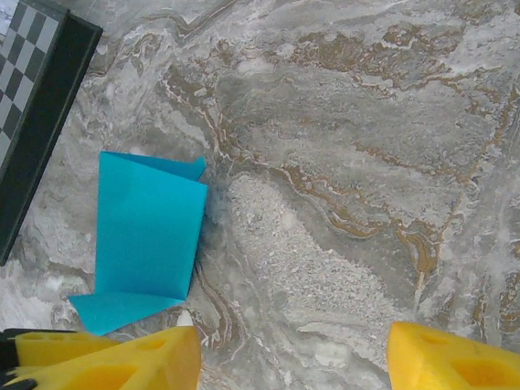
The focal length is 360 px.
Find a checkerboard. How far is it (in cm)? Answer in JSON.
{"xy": [34, 27], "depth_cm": 46.3}
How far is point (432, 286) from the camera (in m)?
0.198
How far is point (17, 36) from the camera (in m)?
0.491
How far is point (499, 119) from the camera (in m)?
0.193
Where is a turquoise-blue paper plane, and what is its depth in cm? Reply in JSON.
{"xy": [152, 197], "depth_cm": 28.1}
